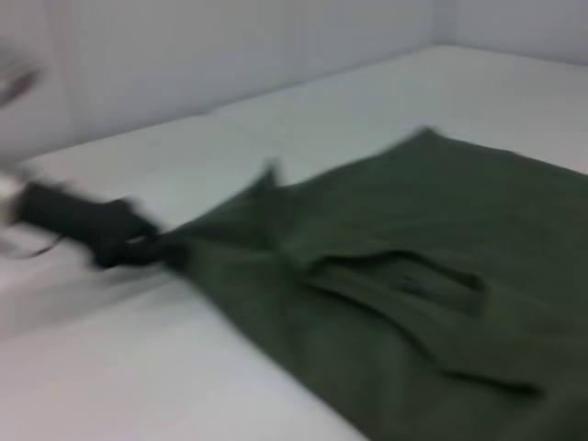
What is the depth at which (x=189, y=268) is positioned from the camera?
496mm

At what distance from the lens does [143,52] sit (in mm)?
857

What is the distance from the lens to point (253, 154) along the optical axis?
0.768 metres

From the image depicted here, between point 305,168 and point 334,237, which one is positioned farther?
point 305,168

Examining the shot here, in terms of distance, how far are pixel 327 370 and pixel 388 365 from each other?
0.043 m

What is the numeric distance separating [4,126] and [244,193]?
0.409 meters

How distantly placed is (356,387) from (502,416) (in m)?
0.093

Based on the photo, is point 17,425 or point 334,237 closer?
point 17,425

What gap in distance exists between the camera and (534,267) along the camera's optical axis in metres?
0.478

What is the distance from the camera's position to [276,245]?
51.4cm

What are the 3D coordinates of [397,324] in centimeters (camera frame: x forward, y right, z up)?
(42.3, 7.4, -7.8)

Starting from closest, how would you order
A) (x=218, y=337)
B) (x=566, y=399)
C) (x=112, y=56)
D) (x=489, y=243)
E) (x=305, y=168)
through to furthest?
(x=566, y=399) → (x=218, y=337) → (x=489, y=243) → (x=305, y=168) → (x=112, y=56)

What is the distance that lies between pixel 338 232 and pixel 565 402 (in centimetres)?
26.6

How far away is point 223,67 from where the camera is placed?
943 millimetres

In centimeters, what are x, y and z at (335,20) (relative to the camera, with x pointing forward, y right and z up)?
(103.3, 6.6, 37.2)

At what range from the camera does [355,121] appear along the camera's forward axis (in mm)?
851

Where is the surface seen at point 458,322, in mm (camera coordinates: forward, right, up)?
(421, 120, -75)

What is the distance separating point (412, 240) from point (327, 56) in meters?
0.622

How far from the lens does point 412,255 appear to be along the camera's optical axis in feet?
1.660

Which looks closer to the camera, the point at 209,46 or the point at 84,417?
the point at 84,417

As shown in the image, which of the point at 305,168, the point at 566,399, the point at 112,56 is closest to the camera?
the point at 566,399

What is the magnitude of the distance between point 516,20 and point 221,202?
765mm

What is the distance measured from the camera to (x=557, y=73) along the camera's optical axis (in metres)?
0.988
